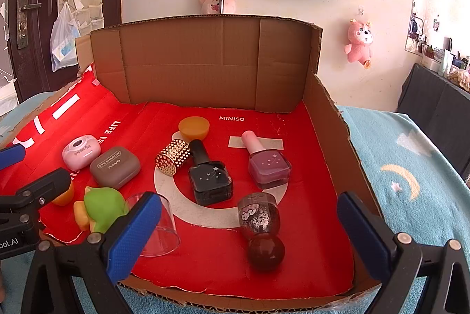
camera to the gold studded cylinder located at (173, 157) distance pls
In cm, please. Around 19.2 cm.
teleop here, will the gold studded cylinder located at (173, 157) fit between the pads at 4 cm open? yes
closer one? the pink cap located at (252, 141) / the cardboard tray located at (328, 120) The cardboard tray sits closer.
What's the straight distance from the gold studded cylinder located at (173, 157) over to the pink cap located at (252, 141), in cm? Straight line: 8.6 cm.
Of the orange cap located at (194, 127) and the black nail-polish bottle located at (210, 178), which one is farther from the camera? That's the orange cap.
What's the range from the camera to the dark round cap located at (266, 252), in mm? 121 mm or so.
